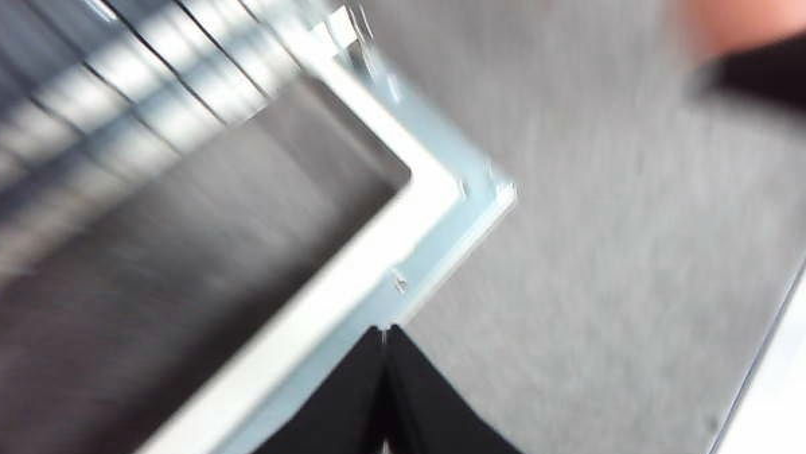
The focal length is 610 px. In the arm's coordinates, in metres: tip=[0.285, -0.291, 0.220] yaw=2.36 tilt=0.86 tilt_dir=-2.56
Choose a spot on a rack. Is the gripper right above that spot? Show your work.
Rack: at (66, 46)
Going straight down, the gripper lands at: (294, 441)
Error right in the image ≈ -0.133 m
Error up in the image ≈ 0.182 m
Image right, in the arm's axes = (cos(yaw), sin(yaw)) = (cos(2.36), sin(2.36)) = (-0.710, 0.704)
Image up, in the arm's axes = (-sin(yaw), cos(yaw)) = (-0.704, -0.710)
Move = error right × image right + error up × image up = -0.133 × (-0.710, 0.704) + 0.182 × (-0.704, -0.710) = (-0.034, -0.223) m
Target = tip + move = (0.285, -0.291) + (-0.034, -0.223) = (0.251, -0.514) m
Distance to move = √((-0.034)² + (-0.223)²) = 0.226 m
Lined up (within 0.02 m)? 0.226 ≥ 0.02, so no
